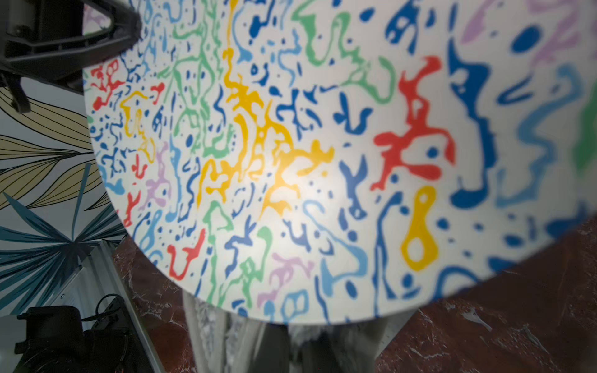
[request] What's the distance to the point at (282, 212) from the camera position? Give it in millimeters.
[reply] about 78 mm
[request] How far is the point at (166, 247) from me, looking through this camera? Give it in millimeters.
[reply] about 104 mm
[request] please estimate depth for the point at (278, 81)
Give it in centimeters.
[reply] about 8.1 cm
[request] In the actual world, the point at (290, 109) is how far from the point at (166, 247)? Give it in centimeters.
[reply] about 8.7 cm
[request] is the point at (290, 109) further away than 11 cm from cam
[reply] no
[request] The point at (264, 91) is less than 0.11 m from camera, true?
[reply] yes
